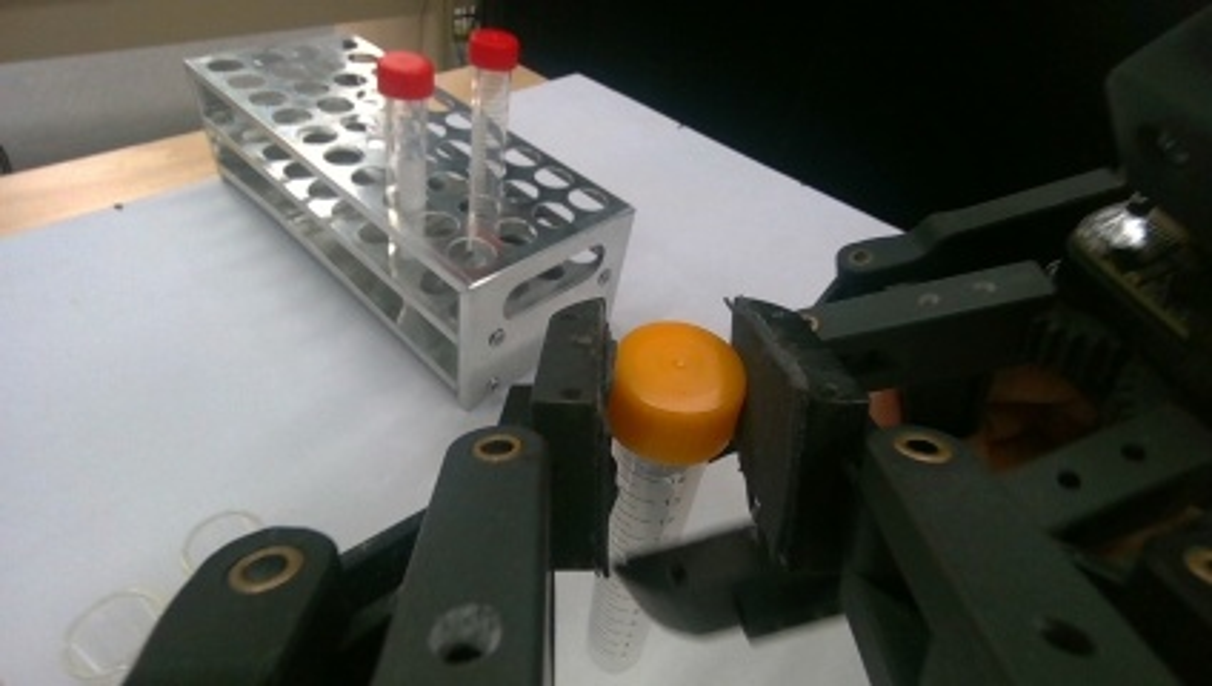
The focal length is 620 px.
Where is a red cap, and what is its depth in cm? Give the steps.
Position in the image: (407, 67)
Edges: (378, 75), (433, 75)
Size in pixels = 433 - 378 = 55 px
Actual size ≈ 1.9 cm
Depth = focal length * actual size / size in pixels = 620 * 1.9 / 55 = 21.4 cm
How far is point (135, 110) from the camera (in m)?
1.792
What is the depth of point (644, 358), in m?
0.101
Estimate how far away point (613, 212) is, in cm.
29.2
